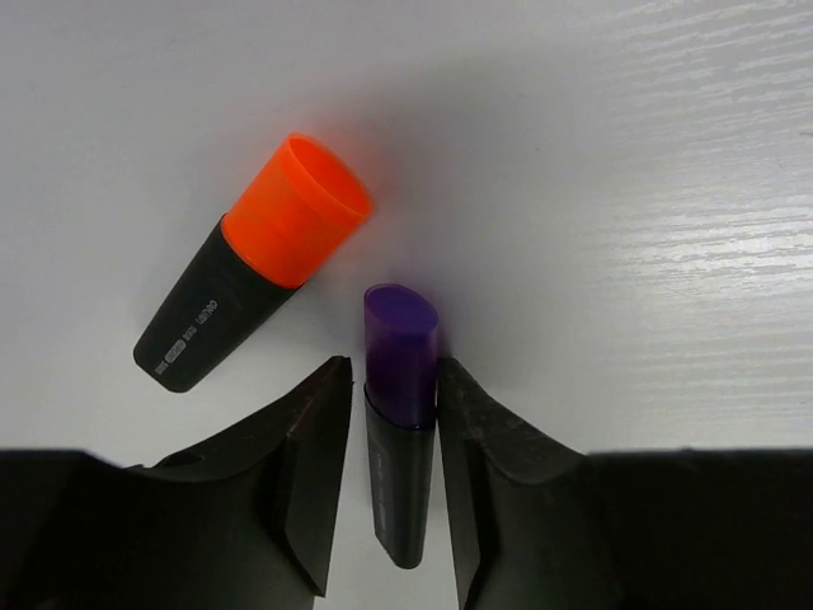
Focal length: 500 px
Q1. Is the purple-capped highlighter at (399, 318) inside 1 cm of the manipulator's finger tips?
A1. no

